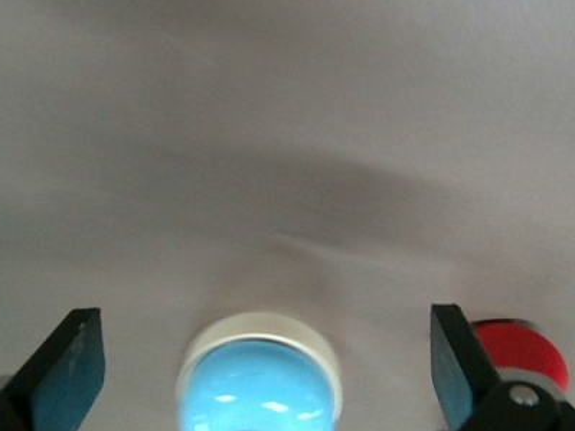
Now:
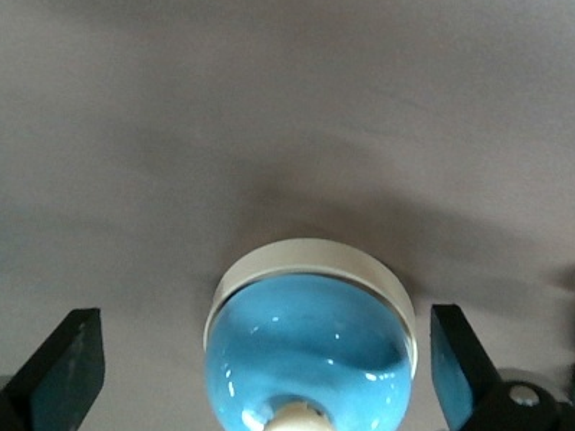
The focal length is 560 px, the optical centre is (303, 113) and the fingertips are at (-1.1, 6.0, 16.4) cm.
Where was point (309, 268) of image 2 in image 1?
[263, 336]
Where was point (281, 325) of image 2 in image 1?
[241, 379]
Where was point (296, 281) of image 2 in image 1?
[253, 346]
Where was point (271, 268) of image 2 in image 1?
[236, 335]
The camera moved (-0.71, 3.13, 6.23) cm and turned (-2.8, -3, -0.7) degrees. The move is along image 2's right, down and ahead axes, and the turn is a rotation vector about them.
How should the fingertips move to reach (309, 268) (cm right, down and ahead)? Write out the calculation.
Same point in image 1: (263, 336)
Lens distortion: small
Without the rotation = (263, 336) rotated by (2.8, 3, 0.7) degrees = (290, 304)
Shift in y = 304 − 268 = 36 px
Pixels from centre = 304 − 113 = 191 px
Depth = (focal length × move down − pixels from centre × move ahead) ÷ shift = (560 × 3.13 − 191 × 6.23) ÷ 36 = (1752.8 − 1189.93) ÷ 36 = 562.87 ÷ 36 = 15.6 cm
Right of the camera = (x − centre x) × depth ÷ focal length = (309 − 303) × 15.6 ÷ 560 = 0.2 cm
Down from the camera = (y − centre y) × depth ÷ focal length = (268 − 113) × 15.6 ÷ 560 = 4.3 cm
Offset = (right, down, depth) − fingertips = (0.2, 4.3, 15.6) − (-1.1, 6.0, 16.4) = (1.3, -1.7, -0.8) cm
Between the fingers? maybe
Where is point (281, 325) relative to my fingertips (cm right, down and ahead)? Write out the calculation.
Same point in image 1: (241, 379)
Lens distortion: small, but there's too little parallax to triangulate reliably
Depth by eye ≈ 13.8 cm
Right of the camera = (x − centre x) × depth ÷ focal length = (281 − 303) × 13.8 ÷ 560 = -0.5 cm
Down from the camera = (y − centre y) × depth ÷ focal length = (325 − 113) × 13.8 ÷ 560 = 5.2 cm
Offset = (right, down, depth) − fingertips = (-0.5, 5.2, 13.8) − (-1.1, 6.0, 16.4) = (0.6, -0.8, -2.6) cm
Between the fingers? maybe
